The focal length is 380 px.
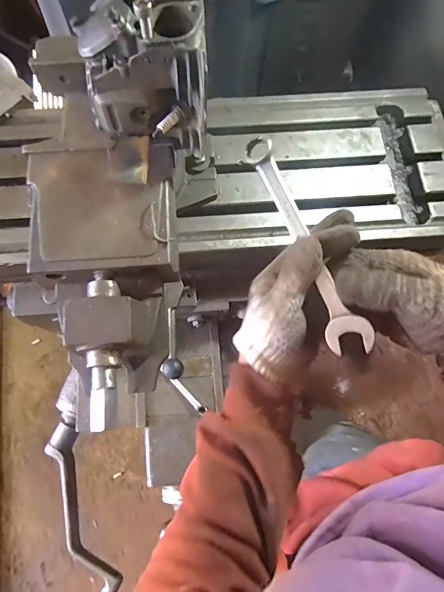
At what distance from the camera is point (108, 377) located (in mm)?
334

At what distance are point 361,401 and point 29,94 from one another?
4.147 feet

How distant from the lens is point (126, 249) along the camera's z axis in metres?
0.349

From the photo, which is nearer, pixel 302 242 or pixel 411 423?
pixel 302 242

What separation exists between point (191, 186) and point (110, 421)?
0.325 meters

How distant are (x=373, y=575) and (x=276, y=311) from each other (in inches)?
7.18

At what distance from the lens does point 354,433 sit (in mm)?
615

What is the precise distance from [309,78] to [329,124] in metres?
0.307

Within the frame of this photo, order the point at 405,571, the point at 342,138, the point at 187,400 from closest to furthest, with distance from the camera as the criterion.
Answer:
the point at 405,571 → the point at 342,138 → the point at 187,400

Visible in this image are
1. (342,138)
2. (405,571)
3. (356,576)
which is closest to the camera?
(405,571)

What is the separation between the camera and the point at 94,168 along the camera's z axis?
380mm

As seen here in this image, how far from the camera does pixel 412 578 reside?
19.1 cm

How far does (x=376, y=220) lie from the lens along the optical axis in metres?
0.540

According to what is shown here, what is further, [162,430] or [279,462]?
[162,430]

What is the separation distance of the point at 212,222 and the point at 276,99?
0.221 meters

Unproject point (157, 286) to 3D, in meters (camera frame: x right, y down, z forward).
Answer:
(-0.069, -0.011, 0.391)

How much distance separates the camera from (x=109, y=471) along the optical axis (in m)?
1.226

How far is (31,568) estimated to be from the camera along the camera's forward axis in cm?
110.7

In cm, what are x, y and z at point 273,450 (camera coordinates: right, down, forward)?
(4.3, 12.9, 32.4)

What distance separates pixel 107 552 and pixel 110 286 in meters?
1.172

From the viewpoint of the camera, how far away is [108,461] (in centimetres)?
123.0

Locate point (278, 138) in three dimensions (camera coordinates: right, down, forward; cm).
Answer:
(8.2, -23.3, 55.6)

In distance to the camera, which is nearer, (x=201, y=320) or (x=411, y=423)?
(x=201, y=320)
